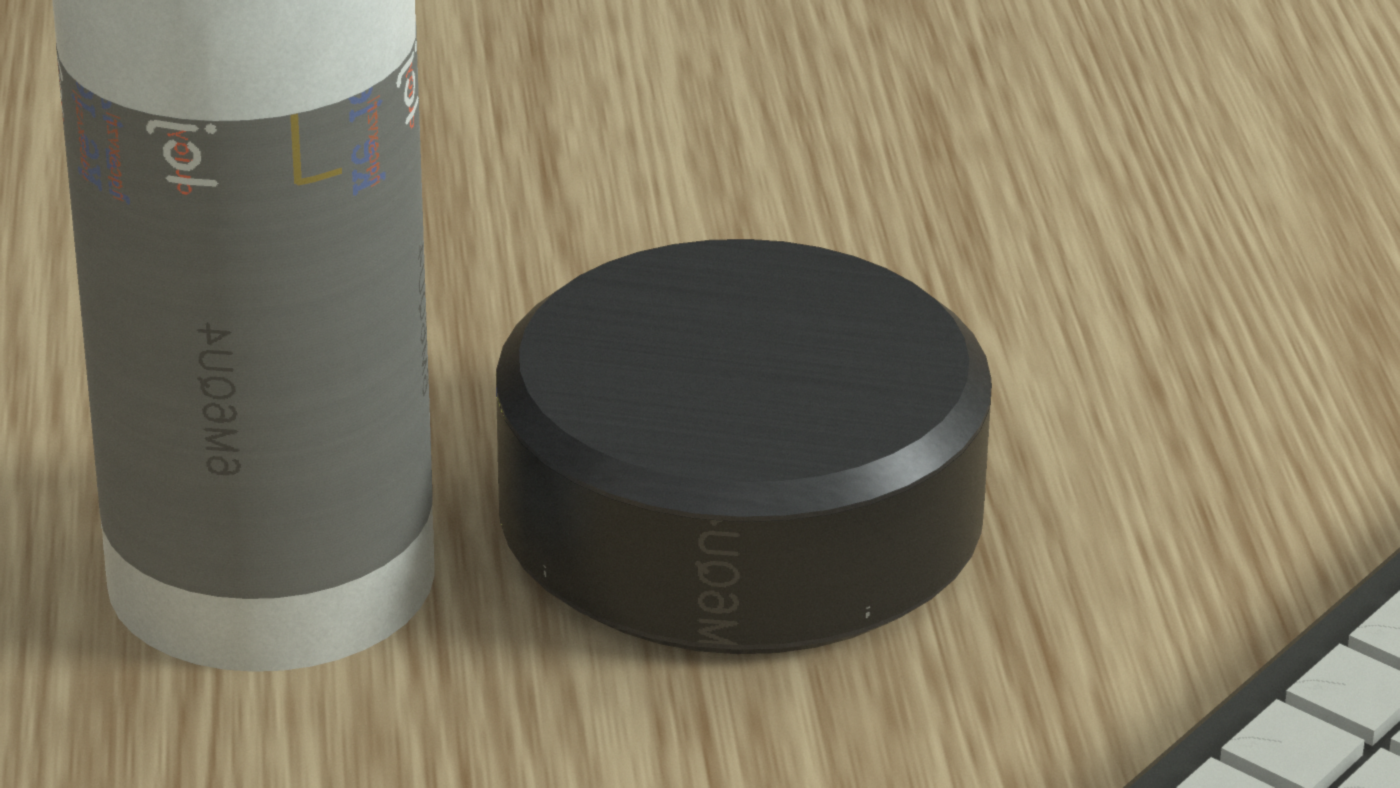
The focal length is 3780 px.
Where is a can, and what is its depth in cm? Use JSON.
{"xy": [742, 445], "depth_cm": 62.3}
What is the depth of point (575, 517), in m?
0.626
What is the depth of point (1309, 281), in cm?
73.6
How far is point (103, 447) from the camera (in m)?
0.621
